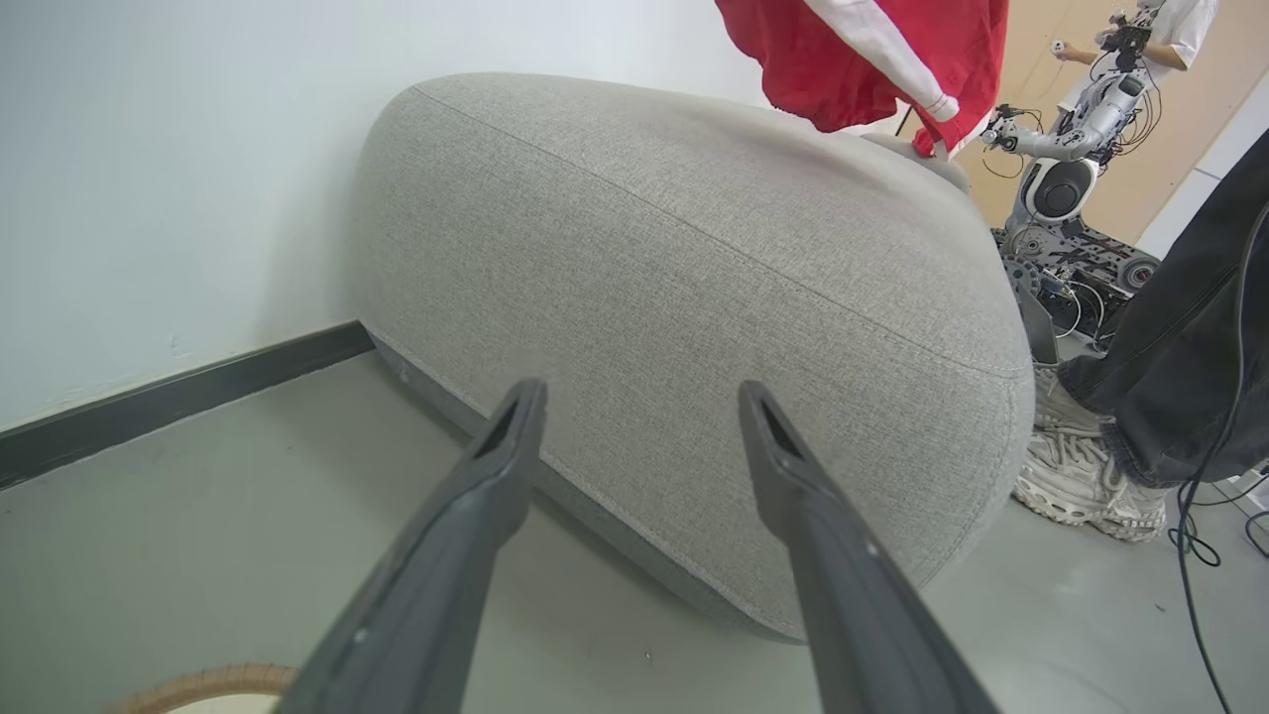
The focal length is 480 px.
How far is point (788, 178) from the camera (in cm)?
34.6
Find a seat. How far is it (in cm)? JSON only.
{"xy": [695, 258], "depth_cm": 28.6}
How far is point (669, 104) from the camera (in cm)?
43.4
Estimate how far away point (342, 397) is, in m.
0.500
